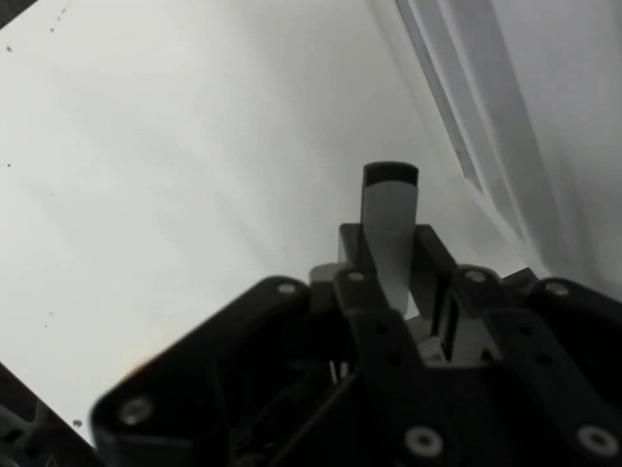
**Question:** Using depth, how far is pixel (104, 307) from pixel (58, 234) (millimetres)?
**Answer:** approx. 63 millimetres

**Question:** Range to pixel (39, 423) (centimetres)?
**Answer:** approx. 126.4 centimetres

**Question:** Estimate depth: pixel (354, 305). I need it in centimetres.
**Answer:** approx. 11.0 centimetres

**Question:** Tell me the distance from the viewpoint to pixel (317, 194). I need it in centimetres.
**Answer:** approx. 30.9 centimetres

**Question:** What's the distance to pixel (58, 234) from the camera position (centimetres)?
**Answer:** approx. 32.3 centimetres

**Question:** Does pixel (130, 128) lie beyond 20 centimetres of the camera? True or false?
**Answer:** true

